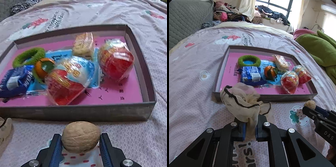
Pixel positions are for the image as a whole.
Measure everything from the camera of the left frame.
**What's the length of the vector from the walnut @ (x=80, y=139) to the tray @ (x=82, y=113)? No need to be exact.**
Approx. 2 in.

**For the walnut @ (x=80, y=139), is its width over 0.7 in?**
Yes.

